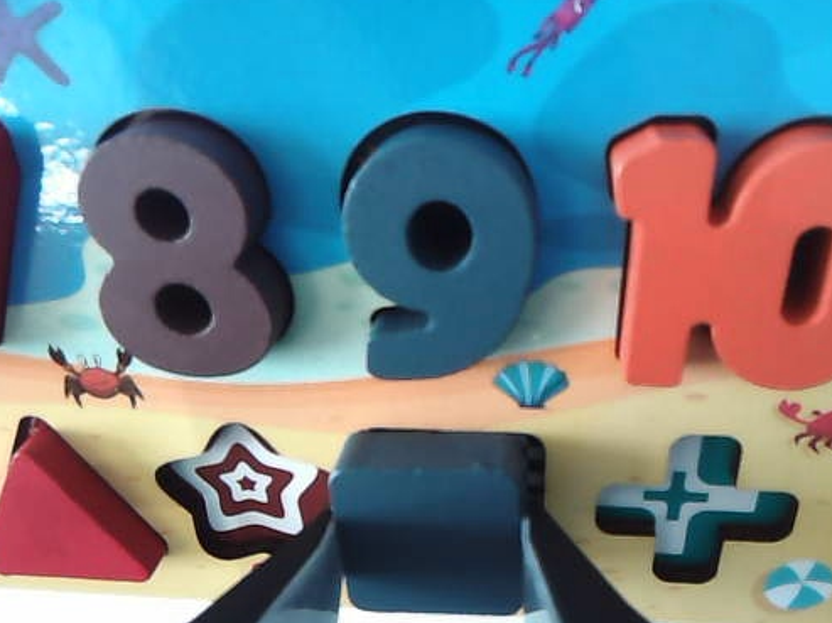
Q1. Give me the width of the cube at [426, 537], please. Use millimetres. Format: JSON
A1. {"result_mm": 30}

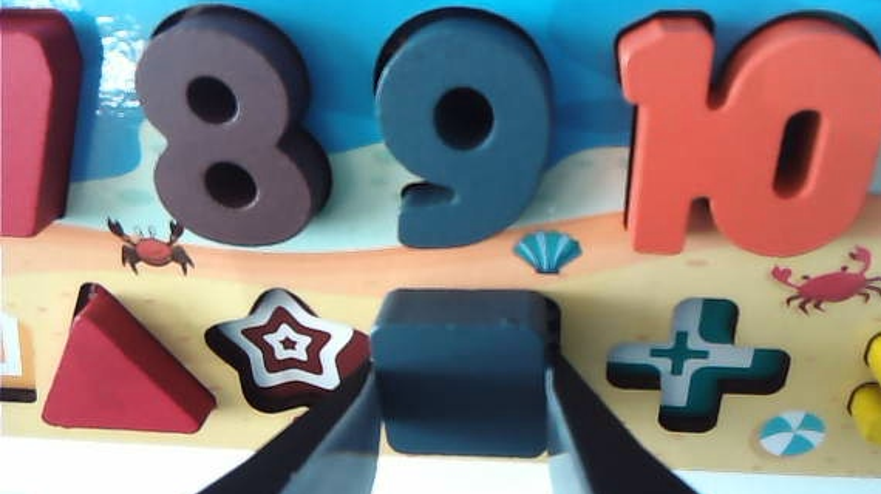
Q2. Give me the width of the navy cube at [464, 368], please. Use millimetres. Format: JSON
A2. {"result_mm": 30}

